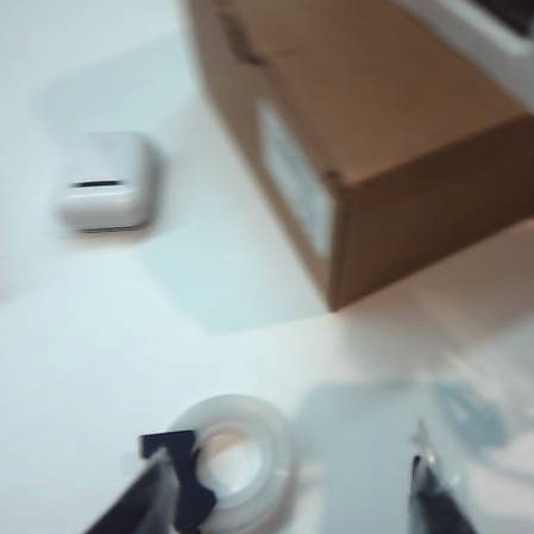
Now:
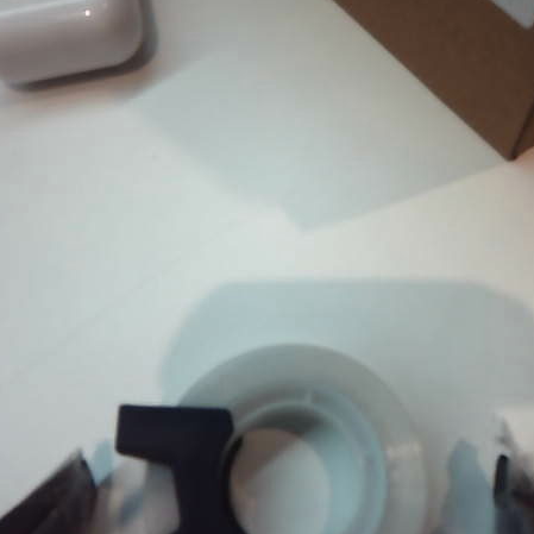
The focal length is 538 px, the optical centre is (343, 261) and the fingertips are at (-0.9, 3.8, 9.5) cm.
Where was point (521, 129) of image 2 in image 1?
[333, 296]
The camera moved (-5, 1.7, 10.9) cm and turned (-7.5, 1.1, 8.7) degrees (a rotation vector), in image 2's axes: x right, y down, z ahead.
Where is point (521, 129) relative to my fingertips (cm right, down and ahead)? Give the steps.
In image 1: (333, 296)
Lens distortion: small
With the camera's turn undone = (333, 296) rotated by (7.5, -1.1, -8.7) degrees = (323, 228)
Shift in x = 323 - 521 = -198 px
Pixels from centre = 323 - 343 = -20 px
Depth = (focal length × move right - pixels from centre × move ahead) / shift = (538 × (-5) - (-20) × 10.9) / (-198) = (-2690 - (-218)) / (-198) = -2472 / (-198) = 12.5 cm
Right of the camera = (x - centre x) × depth / focal length = (521 - 343) × 12.5 / 538 = 4.1 cm
Down from the camera = (y - centre y) × depth / focal length = (129 - 261) × 12.5 / 538 = -3.1 cm
Offset = (right, down, depth) - fingertips = (4.1, -3.1, 12.5) - (-0.9, 3.8, 9.5) = (5.0, -6.9, 3.0) cm
Between the fingers? no
